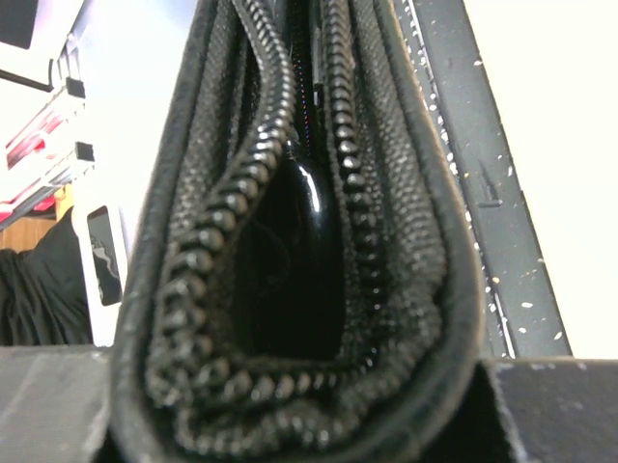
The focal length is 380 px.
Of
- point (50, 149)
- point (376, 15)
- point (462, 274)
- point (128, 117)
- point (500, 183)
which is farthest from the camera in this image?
point (50, 149)

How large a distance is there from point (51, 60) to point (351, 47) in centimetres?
79.8

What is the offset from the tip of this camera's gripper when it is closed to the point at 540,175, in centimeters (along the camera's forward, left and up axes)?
(11.8, -16.0, 6.2)

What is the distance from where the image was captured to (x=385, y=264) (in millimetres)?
69

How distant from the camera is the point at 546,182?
0.266 metres

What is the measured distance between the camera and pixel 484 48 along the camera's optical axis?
0.285 metres

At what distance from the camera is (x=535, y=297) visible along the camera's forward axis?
274 millimetres

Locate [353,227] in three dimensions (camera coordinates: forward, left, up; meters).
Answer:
(0.070, -0.007, 0.002)

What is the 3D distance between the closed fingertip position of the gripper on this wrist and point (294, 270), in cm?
6.9

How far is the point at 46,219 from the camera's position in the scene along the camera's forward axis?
1424mm

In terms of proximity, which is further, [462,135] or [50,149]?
[50,149]

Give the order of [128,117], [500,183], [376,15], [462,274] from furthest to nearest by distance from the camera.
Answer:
[128,117] > [500,183] > [376,15] > [462,274]

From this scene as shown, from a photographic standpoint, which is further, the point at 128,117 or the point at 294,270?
the point at 128,117

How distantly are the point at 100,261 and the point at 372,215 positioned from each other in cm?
59.8

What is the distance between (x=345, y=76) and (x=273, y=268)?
0.147 ft

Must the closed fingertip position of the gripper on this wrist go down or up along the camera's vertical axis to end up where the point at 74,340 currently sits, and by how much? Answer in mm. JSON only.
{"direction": "down", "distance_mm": 203}

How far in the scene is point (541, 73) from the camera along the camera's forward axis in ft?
0.872

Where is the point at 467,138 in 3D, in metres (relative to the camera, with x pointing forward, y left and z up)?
(0.296, -0.118, 0.077)

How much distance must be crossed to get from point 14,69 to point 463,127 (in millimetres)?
2346

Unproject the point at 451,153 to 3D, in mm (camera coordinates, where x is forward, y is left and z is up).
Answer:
(303, -108, 67)

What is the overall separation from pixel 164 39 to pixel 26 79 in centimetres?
195.7

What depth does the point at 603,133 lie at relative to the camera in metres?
0.247

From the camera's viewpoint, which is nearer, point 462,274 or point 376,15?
point 462,274

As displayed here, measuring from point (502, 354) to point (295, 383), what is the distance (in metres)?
0.040

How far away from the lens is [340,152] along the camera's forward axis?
0.077 meters

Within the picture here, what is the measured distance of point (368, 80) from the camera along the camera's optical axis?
0.085 meters

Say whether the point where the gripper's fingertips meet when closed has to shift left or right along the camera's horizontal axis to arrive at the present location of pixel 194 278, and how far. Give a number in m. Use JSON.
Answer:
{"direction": "left", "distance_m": 0.017}
